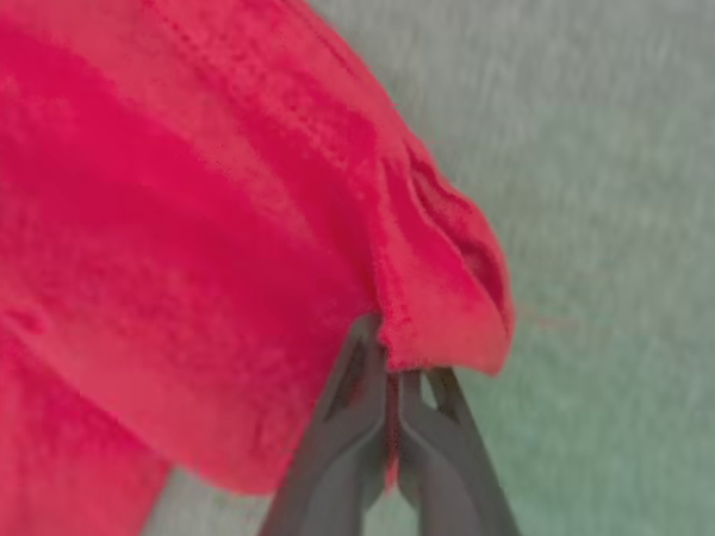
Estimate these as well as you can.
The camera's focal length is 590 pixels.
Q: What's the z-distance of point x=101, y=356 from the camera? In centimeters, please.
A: 12 centimeters
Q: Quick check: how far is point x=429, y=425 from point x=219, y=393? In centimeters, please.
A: 6 centimeters
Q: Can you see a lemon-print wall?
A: nope
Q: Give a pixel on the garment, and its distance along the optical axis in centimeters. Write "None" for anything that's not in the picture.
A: x=14, y=218, 12 centimeters
